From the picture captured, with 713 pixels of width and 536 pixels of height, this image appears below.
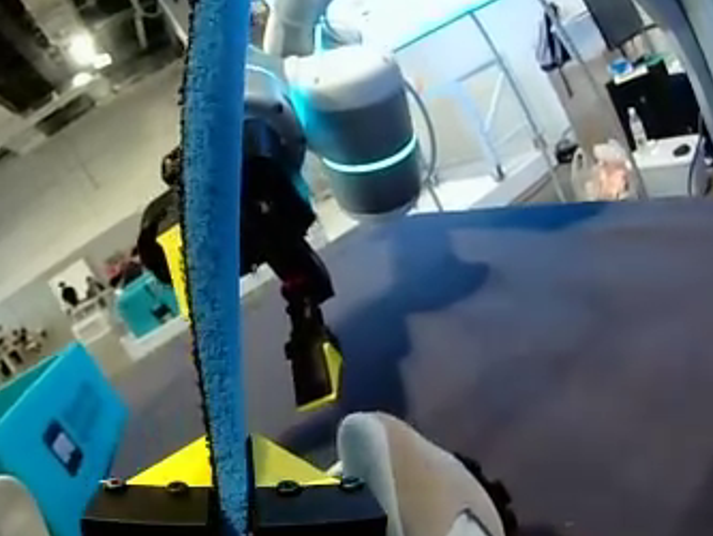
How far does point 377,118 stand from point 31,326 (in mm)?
7655

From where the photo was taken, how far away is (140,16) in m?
5.906

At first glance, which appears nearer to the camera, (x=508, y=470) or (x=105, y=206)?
(x=508, y=470)

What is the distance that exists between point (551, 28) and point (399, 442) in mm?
3145

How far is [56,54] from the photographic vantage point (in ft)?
17.901

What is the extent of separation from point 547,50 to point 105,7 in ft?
21.418

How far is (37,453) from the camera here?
0.321 m

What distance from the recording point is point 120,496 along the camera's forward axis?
7.3cm

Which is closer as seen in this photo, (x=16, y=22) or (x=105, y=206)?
(x=16, y=22)

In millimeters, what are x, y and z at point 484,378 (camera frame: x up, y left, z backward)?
(-80, -99, -323)

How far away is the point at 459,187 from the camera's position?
139.64 inches

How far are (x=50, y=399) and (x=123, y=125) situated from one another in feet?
23.801

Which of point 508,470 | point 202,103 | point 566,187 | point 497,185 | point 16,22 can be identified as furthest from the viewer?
point 16,22

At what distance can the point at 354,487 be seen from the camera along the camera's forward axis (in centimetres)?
8.7

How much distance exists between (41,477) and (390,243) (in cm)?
64.3

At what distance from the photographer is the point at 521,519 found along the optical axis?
7.59 inches

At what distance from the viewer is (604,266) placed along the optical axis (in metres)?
0.360

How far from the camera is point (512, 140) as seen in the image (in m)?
3.269

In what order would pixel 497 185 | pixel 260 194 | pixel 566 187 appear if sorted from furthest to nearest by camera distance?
pixel 497 185, pixel 566 187, pixel 260 194

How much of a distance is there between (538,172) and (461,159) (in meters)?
0.962

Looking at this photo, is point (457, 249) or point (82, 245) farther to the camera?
point (82, 245)

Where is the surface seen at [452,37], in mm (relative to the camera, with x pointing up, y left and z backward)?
(1738, -841, -3154)

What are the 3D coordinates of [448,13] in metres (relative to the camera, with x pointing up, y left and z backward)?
(1.123, -0.484, -1.810)
